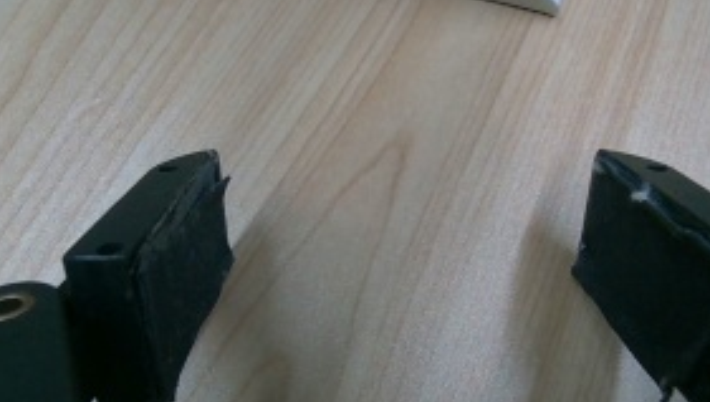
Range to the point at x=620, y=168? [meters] Around 0.084 meters.
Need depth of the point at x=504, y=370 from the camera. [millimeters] Estimated at 95 millimeters.
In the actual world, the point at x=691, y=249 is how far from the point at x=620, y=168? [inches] ~0.8 inches
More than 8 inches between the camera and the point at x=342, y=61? No
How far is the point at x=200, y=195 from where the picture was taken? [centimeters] Depth: 8.2 centimeters.
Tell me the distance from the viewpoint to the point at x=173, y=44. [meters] Depth: 0.126 meters.
